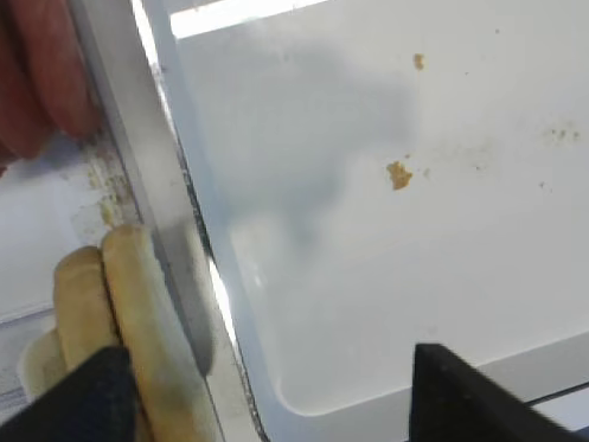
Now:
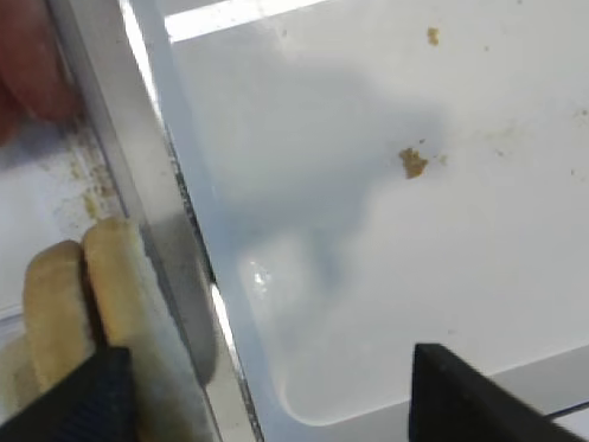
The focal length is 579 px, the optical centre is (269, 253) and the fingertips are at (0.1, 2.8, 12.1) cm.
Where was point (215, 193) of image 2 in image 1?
[218, 193]
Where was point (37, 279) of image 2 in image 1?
[66, 281]
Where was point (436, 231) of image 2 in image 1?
[419, 237]
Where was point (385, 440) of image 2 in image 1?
[375, 428]
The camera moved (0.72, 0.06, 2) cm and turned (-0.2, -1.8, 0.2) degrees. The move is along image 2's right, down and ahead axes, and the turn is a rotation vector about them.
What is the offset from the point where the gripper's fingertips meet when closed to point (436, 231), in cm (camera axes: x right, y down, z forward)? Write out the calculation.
In image 1: (419, 237)
Lens distortion: small
Without the rotation = (419, 237) rotated by (0.2, 1.8, -0.2) degrees = (439, 234)
Parallax in x = 439 − 436 = 3 px, too small to triangulate
Estimated depth ≈ 22.1 cm
Right of the camera = (x − centre x) × depth ÷ focal length = (436 − 269) × 22.1 ÷ 579 = 6.4 cm
Down from the camera = (y − centre y) × depth ÷ focal length = (231 − 253) × 22.1 ÷ 579 = -0.8 cm
From the fingertips = (right, down, depth) − fingertips = (6.4, -0.8, 22.1) − (0.1, 2.8, 12.1) = (6.3, -3.6, 10.0) cm
If I closed now, would that point be between the fingertips? no
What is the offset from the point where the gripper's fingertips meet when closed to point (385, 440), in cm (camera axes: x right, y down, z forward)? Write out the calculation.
In image 1: (375, 428)
Lens distortion: small
Without the rotation = (375, 428) rotated by (0.2, 1.8, -0.2) degrees = (394, 426)
Parallax in y = 426 − 440 = -14 px
Pixels from centre = 426 − 253 = 173 px
Depth = (focal length × move down − pixels from centre × move ahead) ÷ parallax = (579 × 0.06 − 173 × 2) ÷ (-14) = (34.74 − 346) ÷ (-14) = -311.26 ÷ (-14) = 22.2 cm
Right of the camera = (x − centre x) × depth ÷ focal length = (385 − 269) × 22.2 ÷ 579 = 4.4 cm
Down from the camera = (y − centre y) × depth ÷ focal length = (440 − 253) × 22.2 ÷ 579 = 7.2 cm
From the fingertips = (right, down, depth) − fingertips = (4.4, 7.2, 22.2) − (0.1, 2.8, 12.1) = (4.3, 4.4, 10.1) cm
If I closed now, would that point be between the fingertips? no
